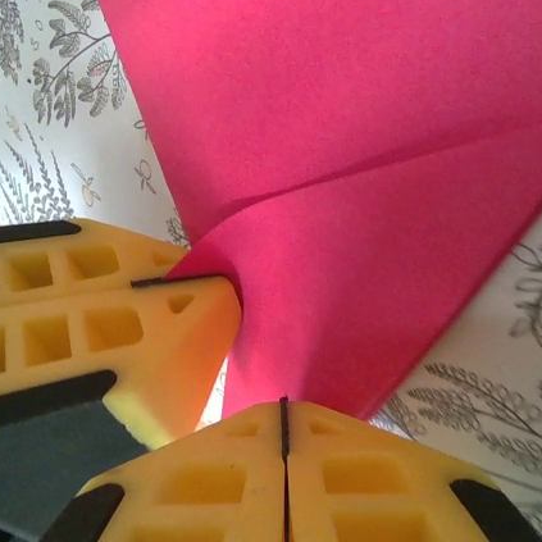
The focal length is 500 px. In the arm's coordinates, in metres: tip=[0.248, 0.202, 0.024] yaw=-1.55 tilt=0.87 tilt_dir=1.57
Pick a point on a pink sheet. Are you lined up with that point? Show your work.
Pink sheet: pixel (368, 99)
Spot straight below the gripper: (329, 395)
Offset right in the image ≈ 0.005 m
Offset up in the image ≈ 0.058 m
Image right, in the arm's axes = (cos(yaw), sin(yaw)) = (cos(-1.55), sin(-1.55)) = (0.021, -1.000)
Image up, in the arm's axes = (-sin(yaw), cos(yaw)) = (1.000, 0.021)
Move = offset right × image right + offset up × image up = 0.005 × (0.021, -1.000) + 0.058 × (1.000, 0.021) = (0.058, -0.004) m
New position = tip + move = (0.248, 0.202) + (0.058, -0.004) = (0.306, 0.198) m
Length of the move = √(0.058² + (-0.004)²) = 0.058 m
Lined up (within 0.02 m)? 0.058 ≥ 0.02, so no
